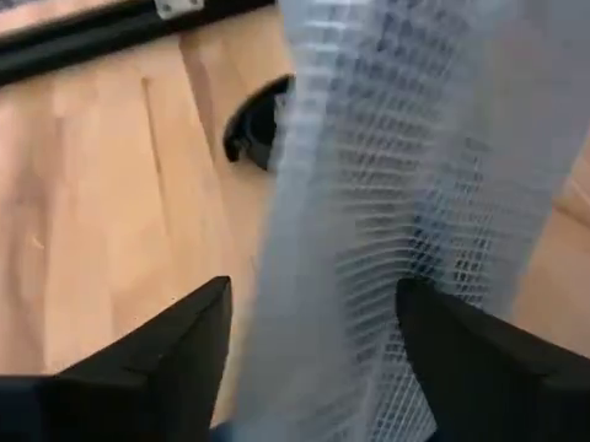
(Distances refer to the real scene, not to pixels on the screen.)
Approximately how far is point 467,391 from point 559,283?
0.217 m

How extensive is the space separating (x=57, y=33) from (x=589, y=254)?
1.809 feet

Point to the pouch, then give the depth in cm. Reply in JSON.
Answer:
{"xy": [424, 161], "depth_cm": 10.0}

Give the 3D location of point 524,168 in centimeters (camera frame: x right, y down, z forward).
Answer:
(6.9, -1.6, 12.3)

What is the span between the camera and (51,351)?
0.822 ft

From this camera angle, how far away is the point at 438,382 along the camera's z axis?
0.085 meters

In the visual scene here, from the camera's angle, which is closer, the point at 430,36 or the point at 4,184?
the point at 430,36

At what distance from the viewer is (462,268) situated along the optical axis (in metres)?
0.121

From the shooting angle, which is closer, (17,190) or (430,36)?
(430,36)

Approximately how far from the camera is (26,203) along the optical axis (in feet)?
1.066

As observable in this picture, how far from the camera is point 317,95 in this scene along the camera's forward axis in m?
0.079

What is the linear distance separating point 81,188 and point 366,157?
1.015ft

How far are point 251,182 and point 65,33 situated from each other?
1.064 ft

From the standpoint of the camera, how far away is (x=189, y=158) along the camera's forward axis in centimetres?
33.5

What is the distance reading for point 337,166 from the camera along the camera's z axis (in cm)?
8.5

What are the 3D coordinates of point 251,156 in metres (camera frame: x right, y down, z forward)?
(-0.036, -0.052, 0.321)

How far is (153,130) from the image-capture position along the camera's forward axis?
0.360m

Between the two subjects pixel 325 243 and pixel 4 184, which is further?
pixel 4 184
